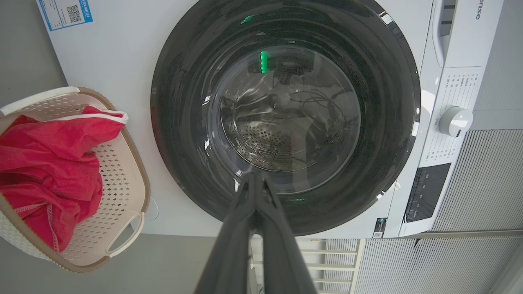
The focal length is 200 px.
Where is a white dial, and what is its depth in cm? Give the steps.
Pixel: (456, 117)
Edges: (450, 136), (460, 108)
Size in the image = sqrt((460 - 450)^2 + (136 - 108)^2) = 30 px
True size: about 4.9 cm
Depth = focal length * true size / size in the image = 200 * 4.9 / 30 = 32.7 cm
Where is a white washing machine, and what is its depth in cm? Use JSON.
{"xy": [295, 89], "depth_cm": 35.2}
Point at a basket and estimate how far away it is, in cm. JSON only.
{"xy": [60, 102], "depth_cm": 29.7}
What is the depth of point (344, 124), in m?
0.36
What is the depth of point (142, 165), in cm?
43.0
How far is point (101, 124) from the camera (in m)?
0.32
